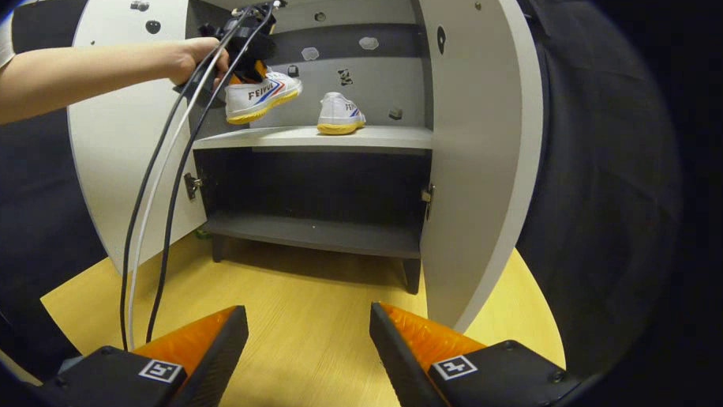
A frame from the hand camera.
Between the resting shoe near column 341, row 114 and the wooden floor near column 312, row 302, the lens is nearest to the resting shoe.
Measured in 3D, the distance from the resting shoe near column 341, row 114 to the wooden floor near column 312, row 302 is 15.1 inches.
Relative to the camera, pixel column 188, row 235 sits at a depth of 24.6 inches.
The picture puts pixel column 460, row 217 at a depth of 8.7 inches.
